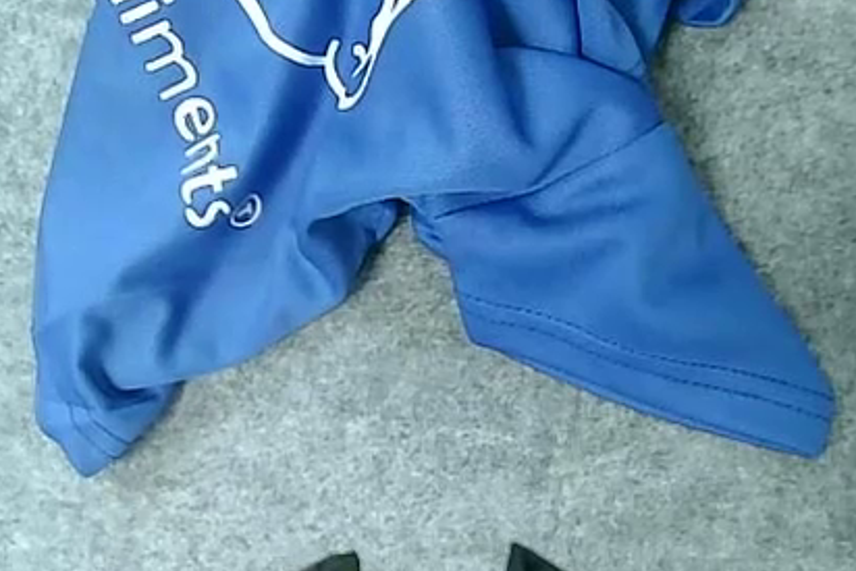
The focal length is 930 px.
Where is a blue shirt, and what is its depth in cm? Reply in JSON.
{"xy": [439, 167], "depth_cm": 23.7}
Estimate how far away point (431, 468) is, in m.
0.292
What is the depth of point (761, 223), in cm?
26.7
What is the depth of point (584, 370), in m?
0.272
